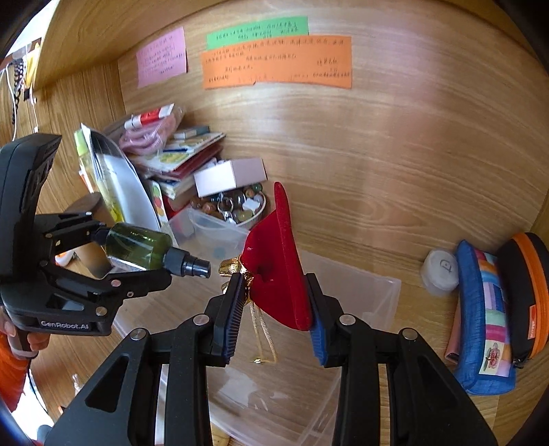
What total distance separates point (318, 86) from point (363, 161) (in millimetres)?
104

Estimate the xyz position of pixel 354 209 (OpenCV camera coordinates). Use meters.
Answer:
(0.113, -0.025, 0.272)

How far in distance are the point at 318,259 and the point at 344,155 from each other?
0.443 ft

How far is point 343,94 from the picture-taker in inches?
7.52

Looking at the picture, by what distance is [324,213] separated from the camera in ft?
0.976

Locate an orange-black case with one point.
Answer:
[528, 295]

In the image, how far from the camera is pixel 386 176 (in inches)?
8.83

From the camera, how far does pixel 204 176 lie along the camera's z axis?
0.263 metres

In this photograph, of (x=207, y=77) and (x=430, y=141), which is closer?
(x=430, y=141)

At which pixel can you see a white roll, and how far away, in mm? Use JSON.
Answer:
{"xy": [441, 271], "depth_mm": 207}

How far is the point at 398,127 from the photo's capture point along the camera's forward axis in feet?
0.602

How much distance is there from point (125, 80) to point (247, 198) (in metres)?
0.399

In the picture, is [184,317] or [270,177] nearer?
[184,317]

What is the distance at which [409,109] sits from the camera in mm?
164

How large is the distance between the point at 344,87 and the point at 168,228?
0.263 m

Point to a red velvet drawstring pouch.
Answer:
[281,274]

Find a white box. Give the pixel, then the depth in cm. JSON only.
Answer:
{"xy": [230, 177], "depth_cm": 24.3}

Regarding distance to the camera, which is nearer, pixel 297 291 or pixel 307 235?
pixel 297 291

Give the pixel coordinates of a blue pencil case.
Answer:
(484, 316)

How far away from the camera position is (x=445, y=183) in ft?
0.611

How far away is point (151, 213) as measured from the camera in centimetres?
28.1

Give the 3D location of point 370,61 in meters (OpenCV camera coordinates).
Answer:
(0.103, -0.173, 0.152)
